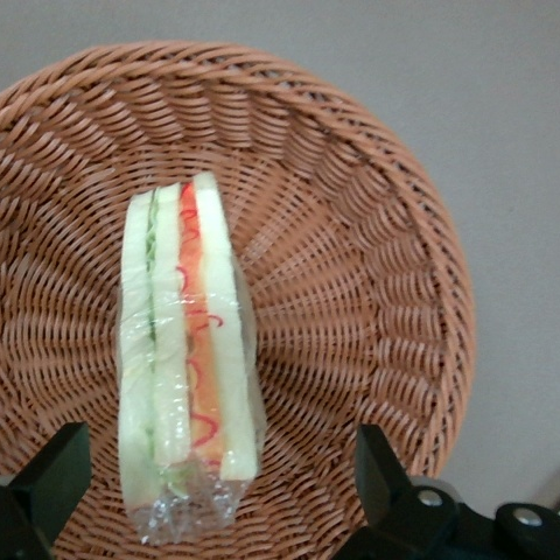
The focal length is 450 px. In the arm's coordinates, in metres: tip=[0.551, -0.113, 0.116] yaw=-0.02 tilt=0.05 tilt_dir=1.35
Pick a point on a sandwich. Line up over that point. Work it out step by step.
Sandwich: at (188, 349)
Going straight down, the gripper lands at: (226, 430)
Error right in the picture ≈ -0.015 m
Error up in the picture ≈ 0.028 m
Picture right, in the arm's axes = (cos(yaw), sin(yaw)) = (cos(-0.02), sin(-0.02)) = (1.000, -0.020)
Picture up, in the arm's axes = (-sin(yaw), cos(yaw)) = (0.020, 1.000)
Move = error right · picture right + error up · picture up = -0.015 · (1.000, -0.020) + 0.028 · (0.020, 1.000) = (-0.014, 0.028) m
New position = tip + move = (0.551, -0.113) + (-0.014, 0.028) = (0.537, -0.085) m
Distance to move = √((-0.014)² + 0.028²) = 0.031 m
Already lined up (within 0.02 m)? 0.031 ≥ 0.02, so no
